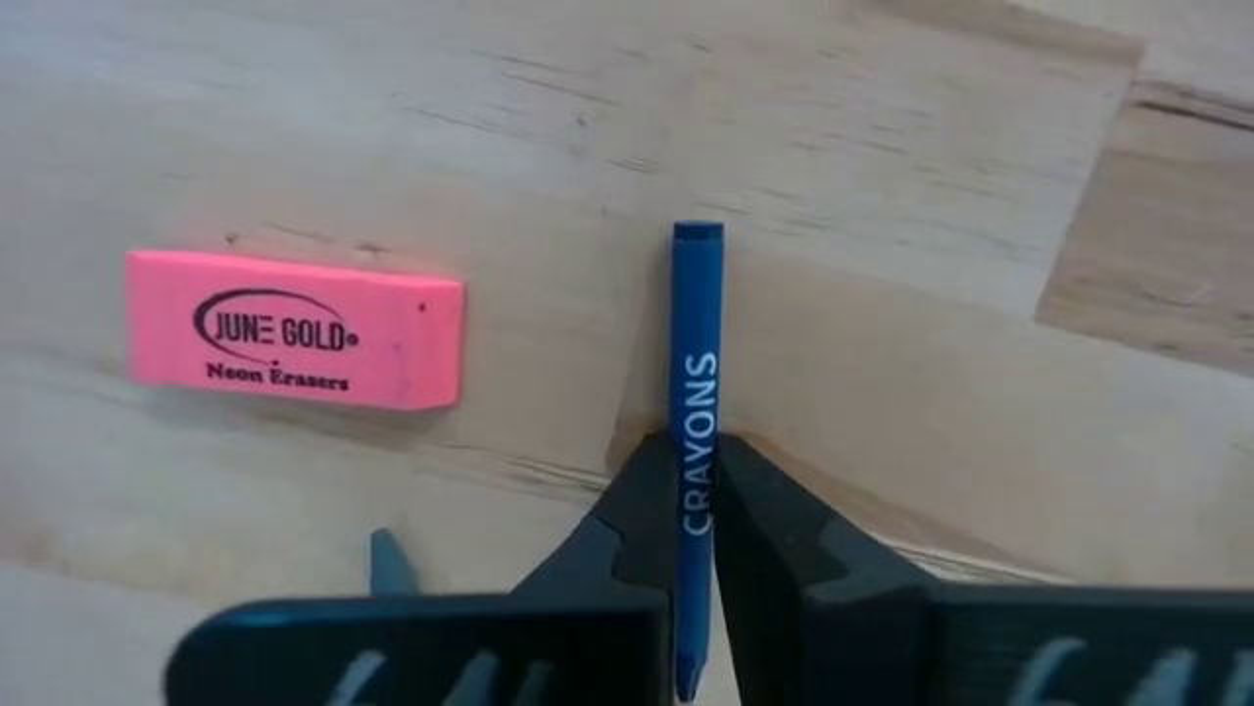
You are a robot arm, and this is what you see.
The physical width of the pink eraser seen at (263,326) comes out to 2.1 centimeters.
